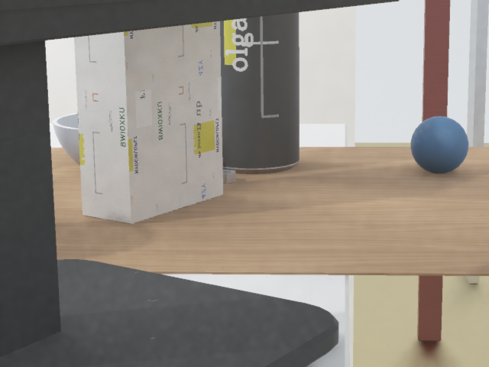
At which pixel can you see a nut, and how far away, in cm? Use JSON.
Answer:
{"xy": [229, 176], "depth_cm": 72.5}

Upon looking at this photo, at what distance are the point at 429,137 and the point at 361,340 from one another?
1.962 m

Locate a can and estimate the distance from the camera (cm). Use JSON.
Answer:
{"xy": [260, 93], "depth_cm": 73.8}

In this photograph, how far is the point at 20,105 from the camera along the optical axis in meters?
0.392

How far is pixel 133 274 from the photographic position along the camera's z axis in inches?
19.57

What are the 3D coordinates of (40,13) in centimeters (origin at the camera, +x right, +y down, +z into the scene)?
(-7.3, -6.1, 38.2)

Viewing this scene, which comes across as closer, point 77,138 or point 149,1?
point 149,1

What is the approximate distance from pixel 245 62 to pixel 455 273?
26.7cm

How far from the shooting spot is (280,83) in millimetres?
741

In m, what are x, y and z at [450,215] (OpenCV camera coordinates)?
(0.122, 0.019, 0.632)

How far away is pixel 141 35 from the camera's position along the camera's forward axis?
609mm

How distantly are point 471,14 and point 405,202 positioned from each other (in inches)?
96.79

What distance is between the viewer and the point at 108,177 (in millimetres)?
624

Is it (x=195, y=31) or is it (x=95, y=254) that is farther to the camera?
(x=195, y=31)

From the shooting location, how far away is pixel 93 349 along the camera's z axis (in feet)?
1.328

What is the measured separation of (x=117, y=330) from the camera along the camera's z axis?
0.424 meters

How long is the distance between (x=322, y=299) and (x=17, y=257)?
0.152 meters

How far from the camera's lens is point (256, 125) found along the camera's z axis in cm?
74.2

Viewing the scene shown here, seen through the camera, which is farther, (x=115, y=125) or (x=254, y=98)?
(x=254, y=98)
